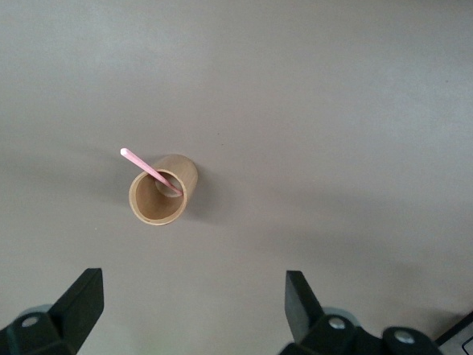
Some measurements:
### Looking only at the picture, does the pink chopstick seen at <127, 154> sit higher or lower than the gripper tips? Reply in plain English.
The pink chopstick seen at <127, 154> is higher in the picture.

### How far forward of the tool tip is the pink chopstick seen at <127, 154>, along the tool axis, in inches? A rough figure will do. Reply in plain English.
Along the gripper's pointing direction, the pink chopstick seen at <127, 154> lies ahead of the fingertips by 7 inches.

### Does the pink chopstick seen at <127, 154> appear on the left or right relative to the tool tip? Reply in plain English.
Relative to the gripper, the pink chopstick seen at <127, 154> is on the left.

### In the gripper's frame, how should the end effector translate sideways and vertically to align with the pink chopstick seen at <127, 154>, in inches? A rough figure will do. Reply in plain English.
To line the gripper up with the pink chopstick seen at <127, 154> in its own frame, it should move 3 inches to the left and 2 inches up.

